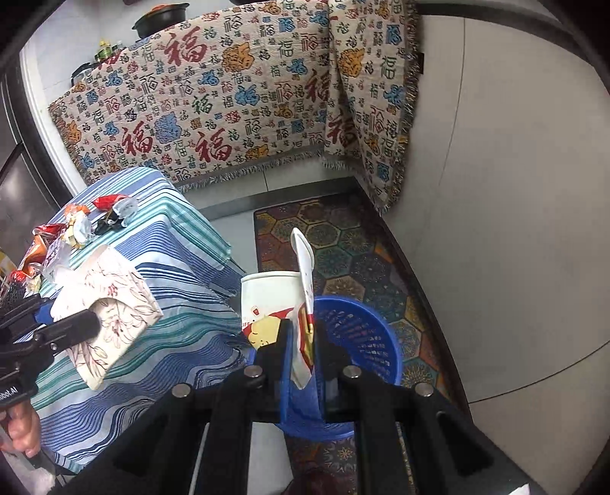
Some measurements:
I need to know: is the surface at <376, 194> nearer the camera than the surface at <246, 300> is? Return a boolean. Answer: False
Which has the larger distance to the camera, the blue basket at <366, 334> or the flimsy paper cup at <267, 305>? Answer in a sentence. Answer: The blue basket is the farther one.
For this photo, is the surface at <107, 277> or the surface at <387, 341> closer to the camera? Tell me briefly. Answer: Looks like the surface at <107, 277>.
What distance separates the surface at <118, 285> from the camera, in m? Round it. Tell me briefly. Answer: Close to 0.11m.
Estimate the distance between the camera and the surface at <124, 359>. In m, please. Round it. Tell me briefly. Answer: Estimated at 0.18m.
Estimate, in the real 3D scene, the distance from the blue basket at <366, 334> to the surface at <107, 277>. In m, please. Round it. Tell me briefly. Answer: Somewhere around 0.43m.
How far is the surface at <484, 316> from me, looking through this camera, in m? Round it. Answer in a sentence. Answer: The camera is 0.32m from the surface at <484, 316>.
